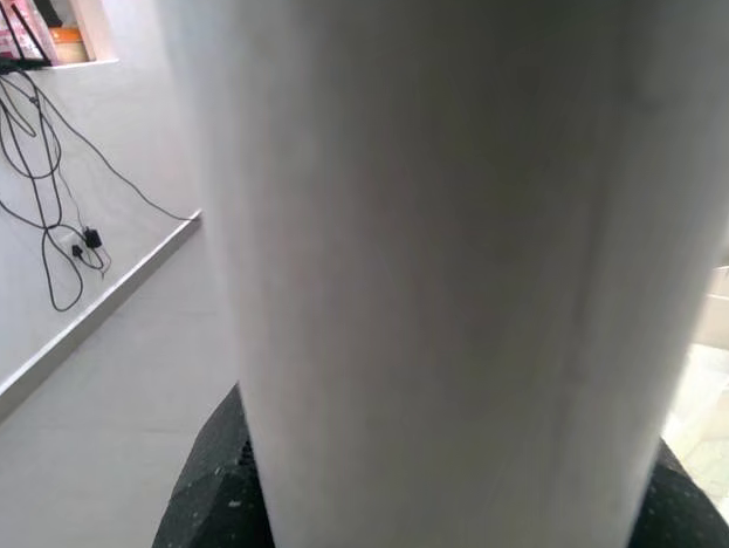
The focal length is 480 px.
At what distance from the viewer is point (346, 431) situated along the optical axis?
2.45 inches

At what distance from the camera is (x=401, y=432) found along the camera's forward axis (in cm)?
6.1

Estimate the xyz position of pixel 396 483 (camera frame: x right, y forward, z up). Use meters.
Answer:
(0.004, 0.063, -0.028)

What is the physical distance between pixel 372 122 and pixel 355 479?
0.046 m

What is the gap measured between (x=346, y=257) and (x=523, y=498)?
4.0 centimetres

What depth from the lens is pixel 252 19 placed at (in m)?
0.053

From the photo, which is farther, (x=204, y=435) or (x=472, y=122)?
(x=204, y=435)

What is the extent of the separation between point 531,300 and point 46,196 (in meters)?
1.510

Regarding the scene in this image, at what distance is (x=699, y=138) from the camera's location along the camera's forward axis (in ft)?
0.176

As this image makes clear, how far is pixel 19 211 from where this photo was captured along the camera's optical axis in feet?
3.891

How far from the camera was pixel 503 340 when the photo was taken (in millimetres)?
57

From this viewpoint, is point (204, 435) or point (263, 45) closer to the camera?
point (263, 45)

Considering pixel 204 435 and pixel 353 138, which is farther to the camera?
pixel 204 435

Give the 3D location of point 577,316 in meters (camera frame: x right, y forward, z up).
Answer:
(0.026, 0.056, -0.005)

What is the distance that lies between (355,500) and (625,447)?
3.7 cm

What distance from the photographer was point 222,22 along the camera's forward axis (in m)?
0.054

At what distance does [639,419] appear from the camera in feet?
0.203

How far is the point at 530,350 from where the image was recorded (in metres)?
0.057

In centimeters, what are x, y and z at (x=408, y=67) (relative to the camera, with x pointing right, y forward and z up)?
(0.5, 5.2, 2.3)

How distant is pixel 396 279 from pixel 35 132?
4.958 feet
